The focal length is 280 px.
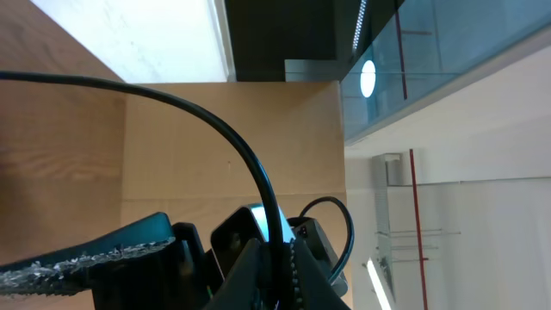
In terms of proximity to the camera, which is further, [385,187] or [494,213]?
[385,187]

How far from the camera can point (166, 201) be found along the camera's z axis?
959mm

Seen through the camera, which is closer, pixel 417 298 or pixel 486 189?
pixel 486 189

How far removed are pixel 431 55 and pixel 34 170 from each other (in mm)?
1572

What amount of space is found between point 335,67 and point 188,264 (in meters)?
0.96

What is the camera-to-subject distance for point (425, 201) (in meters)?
3.22

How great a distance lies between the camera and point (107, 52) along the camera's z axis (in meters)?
0.79

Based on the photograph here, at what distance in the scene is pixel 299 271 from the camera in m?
0.07

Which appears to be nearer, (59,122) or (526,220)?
(59,122)

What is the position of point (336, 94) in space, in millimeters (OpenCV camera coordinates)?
(219, -228, 1045)

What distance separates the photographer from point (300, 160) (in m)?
1.00

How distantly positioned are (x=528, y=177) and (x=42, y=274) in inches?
107.96

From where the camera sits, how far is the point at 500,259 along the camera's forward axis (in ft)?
8.29

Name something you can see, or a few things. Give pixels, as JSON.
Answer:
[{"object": "black cable", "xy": [257, 170]}]

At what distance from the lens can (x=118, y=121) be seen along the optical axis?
0.93m

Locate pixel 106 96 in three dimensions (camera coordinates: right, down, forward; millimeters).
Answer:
(-527, -183, 856)

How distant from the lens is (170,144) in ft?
3.23

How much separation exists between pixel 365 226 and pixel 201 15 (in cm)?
344.2
